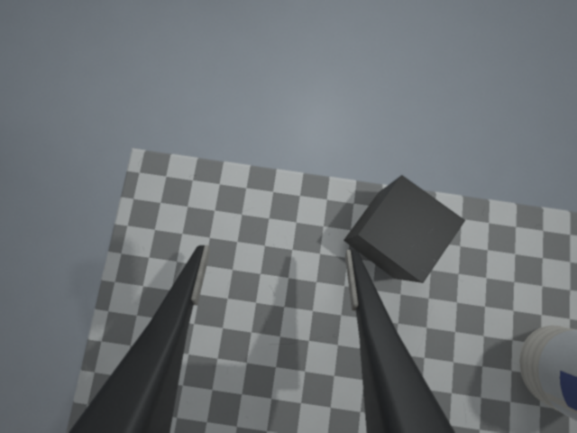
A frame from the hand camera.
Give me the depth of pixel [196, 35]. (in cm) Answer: 92.3 cm
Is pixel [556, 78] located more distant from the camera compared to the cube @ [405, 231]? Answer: Yes
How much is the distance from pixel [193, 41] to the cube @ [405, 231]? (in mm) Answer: 990 mm
